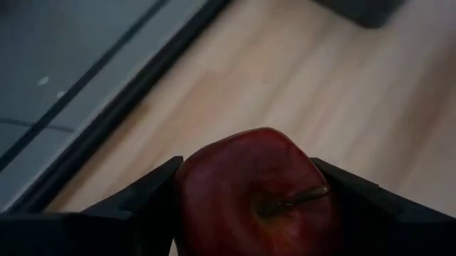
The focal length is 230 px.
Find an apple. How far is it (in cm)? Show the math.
Pixel: (258, 209)
Endpoints: (176, 193), (331, 191)
Size in pixels = √((331 − 176)² + (193 − 191)²) = 155 px
Real size ≈ 5.3 cm
Depth = focal length × real size / size in pixels = 230 × 5.3 / 155 = 7.9 cm
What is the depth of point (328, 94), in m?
0.246
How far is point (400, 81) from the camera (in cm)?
24.1
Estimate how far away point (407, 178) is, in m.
0.210
